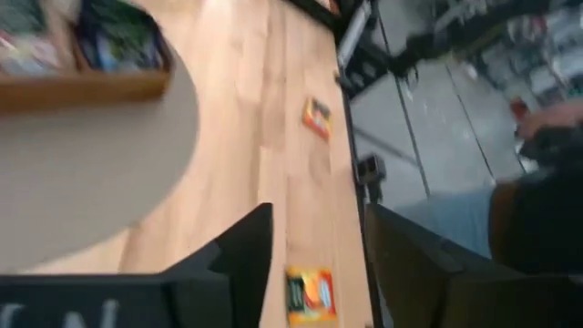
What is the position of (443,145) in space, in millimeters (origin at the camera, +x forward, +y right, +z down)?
(3135, 1594, -228)

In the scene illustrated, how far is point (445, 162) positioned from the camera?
9.760 ft

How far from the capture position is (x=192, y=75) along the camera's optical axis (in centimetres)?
41.6

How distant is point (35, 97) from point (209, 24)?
0.298 metres

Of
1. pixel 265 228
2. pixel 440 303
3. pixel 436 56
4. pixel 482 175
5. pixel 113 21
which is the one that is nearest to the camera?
pixel 440 303

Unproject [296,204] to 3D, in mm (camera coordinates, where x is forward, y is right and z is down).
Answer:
(428, 4, 55)

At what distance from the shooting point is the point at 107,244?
267 mm

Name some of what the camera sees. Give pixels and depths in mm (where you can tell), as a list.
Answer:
- person (537,195)
- desk (265,109): 477 mm

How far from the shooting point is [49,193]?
0.844 feet

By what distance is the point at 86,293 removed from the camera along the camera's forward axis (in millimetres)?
34

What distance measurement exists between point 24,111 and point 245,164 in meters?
0.232

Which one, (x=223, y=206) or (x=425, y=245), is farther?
(x=223, y=206)

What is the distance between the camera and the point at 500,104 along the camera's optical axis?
5144 mm

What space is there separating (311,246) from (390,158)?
2.085 meters

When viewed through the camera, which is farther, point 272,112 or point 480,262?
point 272,112

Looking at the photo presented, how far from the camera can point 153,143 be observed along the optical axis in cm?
33.6

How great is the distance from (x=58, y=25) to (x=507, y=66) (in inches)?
239.45

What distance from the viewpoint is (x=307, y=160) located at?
19.02 inches
